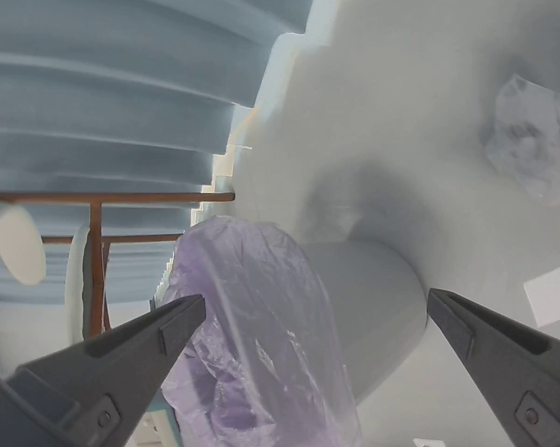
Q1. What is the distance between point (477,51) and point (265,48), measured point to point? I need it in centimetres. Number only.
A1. 44.1

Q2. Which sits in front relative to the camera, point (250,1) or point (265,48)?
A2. point (250,1)

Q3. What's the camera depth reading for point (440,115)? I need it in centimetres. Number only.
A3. 21.7

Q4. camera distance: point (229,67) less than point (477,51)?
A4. no

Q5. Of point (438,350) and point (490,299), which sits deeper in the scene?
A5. point (438,350)

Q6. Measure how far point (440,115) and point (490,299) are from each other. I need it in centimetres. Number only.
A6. 21.4

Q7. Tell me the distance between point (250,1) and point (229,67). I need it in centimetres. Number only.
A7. 16.9

